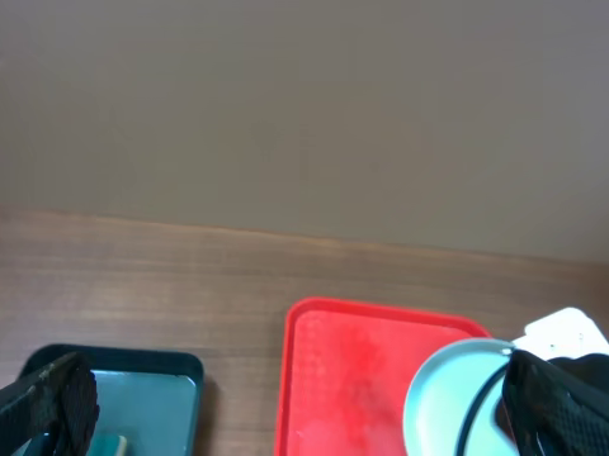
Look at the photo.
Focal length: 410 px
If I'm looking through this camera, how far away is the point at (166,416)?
44.1 centimetres.

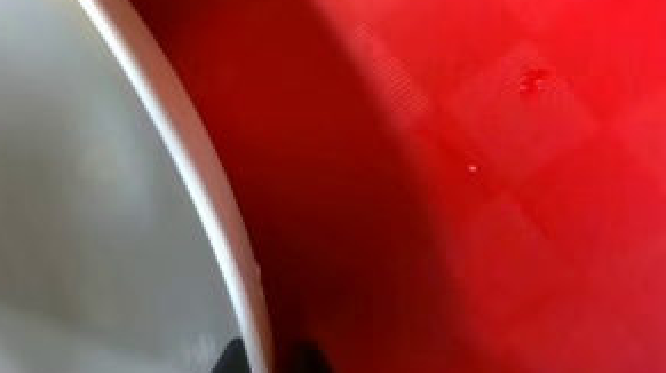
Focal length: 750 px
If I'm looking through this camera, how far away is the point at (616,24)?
7.6 centimetres.

